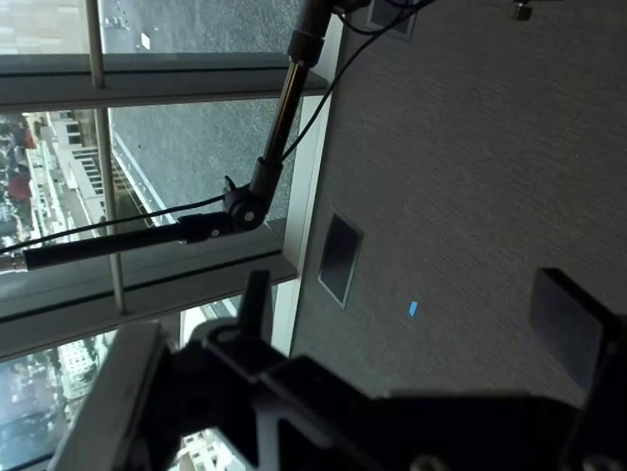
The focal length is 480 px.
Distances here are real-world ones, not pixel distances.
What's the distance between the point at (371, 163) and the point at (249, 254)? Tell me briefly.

Somewhere around 95 cm.

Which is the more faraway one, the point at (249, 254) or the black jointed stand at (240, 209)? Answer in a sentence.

It's the point at (249, 254).

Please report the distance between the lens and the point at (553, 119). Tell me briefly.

Looks like 129 cm.

